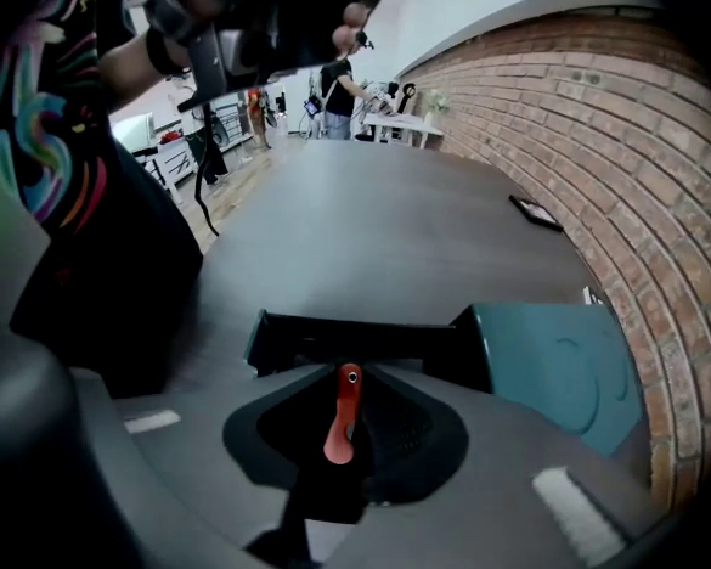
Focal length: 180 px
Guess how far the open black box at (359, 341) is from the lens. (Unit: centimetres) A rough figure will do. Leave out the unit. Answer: 15
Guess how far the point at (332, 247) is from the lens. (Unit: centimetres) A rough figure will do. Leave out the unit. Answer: 25
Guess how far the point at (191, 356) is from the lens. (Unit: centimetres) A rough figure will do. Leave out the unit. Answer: 15
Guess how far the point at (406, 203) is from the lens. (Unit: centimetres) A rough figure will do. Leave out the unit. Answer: 33
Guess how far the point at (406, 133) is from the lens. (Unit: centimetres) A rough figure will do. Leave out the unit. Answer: 139
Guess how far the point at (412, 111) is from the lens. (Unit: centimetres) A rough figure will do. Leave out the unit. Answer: 170
